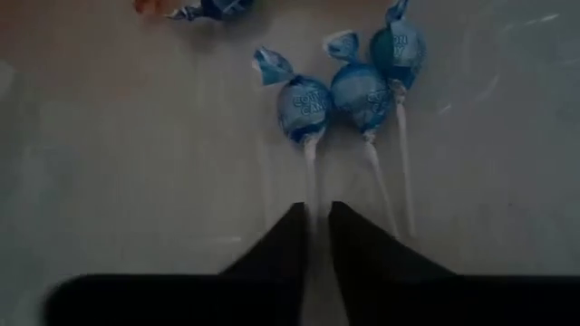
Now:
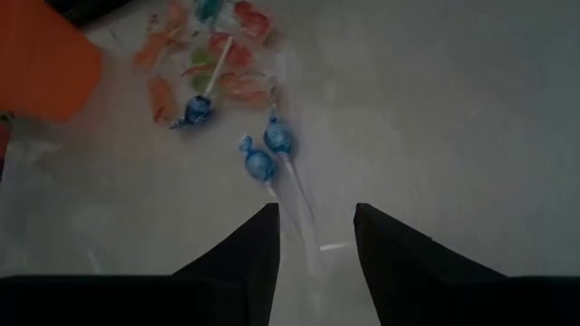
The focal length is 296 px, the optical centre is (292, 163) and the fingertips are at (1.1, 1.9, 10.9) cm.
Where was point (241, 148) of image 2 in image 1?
[333, 52]
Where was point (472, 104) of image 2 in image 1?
out of view
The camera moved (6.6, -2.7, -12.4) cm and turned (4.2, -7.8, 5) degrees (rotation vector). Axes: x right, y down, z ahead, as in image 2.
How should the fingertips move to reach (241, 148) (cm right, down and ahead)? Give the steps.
Match in image 1: (333, 52)
Lens distortion: small
With the camera's turn undone = (333, 52) rotated by (-4.2, 7.8, -5) degrees = (364, 69)
Disparity in x = 364 − 241 = 123 px
Pixels from centre = 364 − 292 = 72 px
Depth = (focal length × move right − pixels from centre × move ahead) ÷ disparity = (296 × 6.6 − 72 × (-12.4)) ÷ 123 = (1953.6 − (-892.8)) ÷ 123 = 2846.4 ÷ 123 = 23.1 cm
Right of the camera = (x − centre x) × depth ÷ focal length = (241 − 292) × 23.1 ÷ 296 = -4.0 cm
Down from the camera = (y − centre y) × depth ÷ focal length = (148 − 163) × 23.1 ÷ 296 = -1.2 cm
Offset = (right, down, depth) − fingertips = (-4.0, -1.2, 23.1) − (1.1, 1.9, 10.9) = (-5.1, -3.1, 12.2) cm
Between the fingers? no
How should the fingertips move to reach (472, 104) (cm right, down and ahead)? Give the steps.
Match in image 1: out of view, so can't triangulate
Depth ≈ 19.0 cm
Right of the camera = (x − centre x) × depth ÷ focal length = (472 − 292) × 19.0 ÷ 296 = 11.6 cm
Down from the camera = (y − centre y) × depth ÷ focal length = (104 − 163) × 19.0 ÷ 296 = -3.8 cm
Offset = (right, down, depth) − fingertips = (11.6, -3.8, 19.0) − (1.1, 1.9, 10.9) = (10.5, -5.7, 8.1) cm
Between the fingers? no
